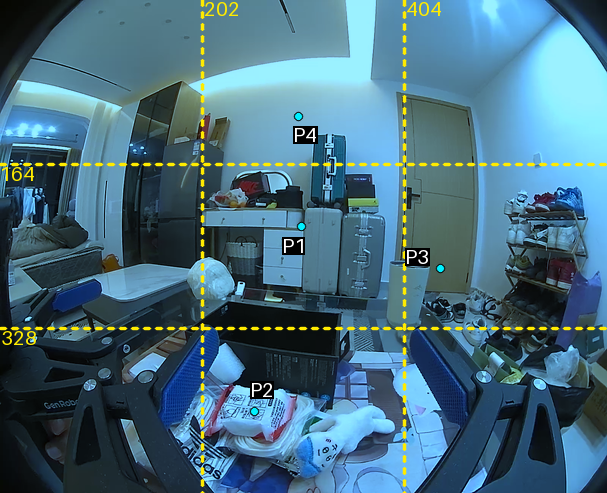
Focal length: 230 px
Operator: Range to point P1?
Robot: ~1.90 meters.
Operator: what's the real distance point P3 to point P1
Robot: ~1.49 meters.
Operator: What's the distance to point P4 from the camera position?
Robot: ~2.12 meters.
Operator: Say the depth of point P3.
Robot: ~2.19 meters.
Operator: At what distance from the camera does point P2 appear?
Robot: ~0.15 meters.
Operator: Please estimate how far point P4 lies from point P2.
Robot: ~2.58 meters.
